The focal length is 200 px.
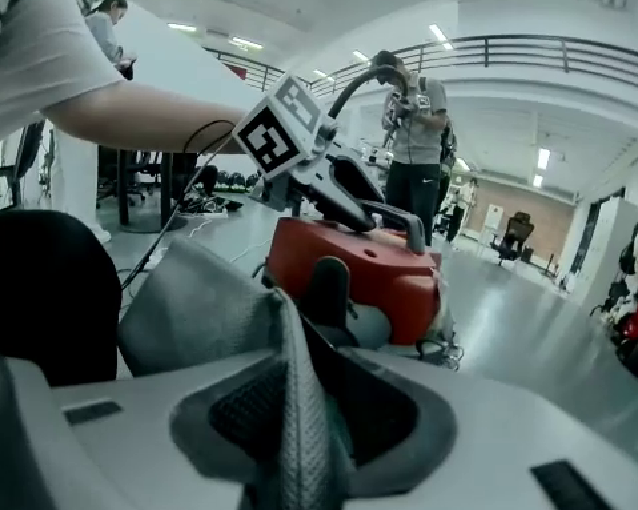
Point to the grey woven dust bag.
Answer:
(197, 304)

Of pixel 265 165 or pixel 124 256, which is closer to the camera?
pixel 265 165

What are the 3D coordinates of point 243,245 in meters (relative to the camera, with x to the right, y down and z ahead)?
(-0.507, -0.061, 1.283)

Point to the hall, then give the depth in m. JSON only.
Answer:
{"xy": [418, 151], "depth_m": 1.145}

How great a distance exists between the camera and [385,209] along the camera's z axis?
0.779 feet

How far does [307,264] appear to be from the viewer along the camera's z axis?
0.615 feet

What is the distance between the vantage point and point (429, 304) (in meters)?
0.179

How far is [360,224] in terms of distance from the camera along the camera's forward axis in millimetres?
241

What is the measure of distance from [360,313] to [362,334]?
0.017 metres

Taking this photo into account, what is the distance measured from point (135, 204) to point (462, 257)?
13.121 feet

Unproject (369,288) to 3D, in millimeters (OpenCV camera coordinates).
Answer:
(42, 28, 163)

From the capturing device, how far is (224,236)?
1.369 meters

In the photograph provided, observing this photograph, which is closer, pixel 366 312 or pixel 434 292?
pixel 366 312

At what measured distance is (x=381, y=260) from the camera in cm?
16.6

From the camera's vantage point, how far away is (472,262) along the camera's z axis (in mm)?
2139

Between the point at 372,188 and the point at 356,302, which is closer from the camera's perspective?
the point at 356,302

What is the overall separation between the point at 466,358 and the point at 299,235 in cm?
86.7

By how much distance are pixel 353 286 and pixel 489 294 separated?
1766mm

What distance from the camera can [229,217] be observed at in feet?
6.149
